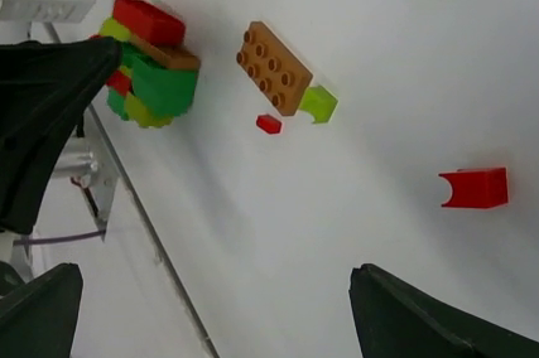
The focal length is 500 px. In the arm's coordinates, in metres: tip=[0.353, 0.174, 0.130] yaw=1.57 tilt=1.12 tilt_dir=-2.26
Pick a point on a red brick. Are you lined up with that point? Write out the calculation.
Red brick: pixel (473, 187)
Going straight down, the gripper lands at: (467, 211)
Offset right in the image ≈ 0.002 m
Offset up in the image ≈ 0.011 m
Image right, in the arm's axes = (cos(yaw), sin(yaw)) = (cos(1.57), sin(1.57)) = (0.001, 1.000)
Image up, in the arm's axes = (-sin(yaw), cos(yaw)) = (-1.000, 0.001)
Move = offset right × image right + offset up × image up = 0.002 × (0.001, 1.000) + 0.011 × (-1.000, 0.001) = (-0.011, 0.002) m
Target = tip + move = (0.353, 0.174) + (-0.011, 0.002) = (0.342, 0.176) m
Distance to move = √((-0.011)² + 0.002²) = 0.011 m
Lined up (within 0.02 m)? 0.011 < 0.02, so yes
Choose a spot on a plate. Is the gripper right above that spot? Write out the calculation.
Plate: pixel (273, 67)
Going straight down, the gripper lands at: (467, 211)
Offset right in the image ≈ -0.144 m
Offset up in the image ≈ 0.064 m
Image right, in the arm's axes = (cos(yaw), sin(yaw)) = (cos(1.57), sin(1.57)) = (0.001, 1.000)
Image up, in the arm's axes = (-sin(yaw), cos(yaw)) = (-1.000, 0.001)
Move = offset right × image right + offset up × image up = -0.144 × (0.001, 1.000) + 0.064 × (-1.000, 0.001) = (-0.064, -0.144) m
Target = tip + move = (0.353, 0.174) + (-0.064, -0.144) = (0.289, 0.030) m
Distance to move = √((-0.064)² + (-0.144)²) = 0.158 m
Lined up (within 0.02 m)? 0.158 ≥ 0.02, so no
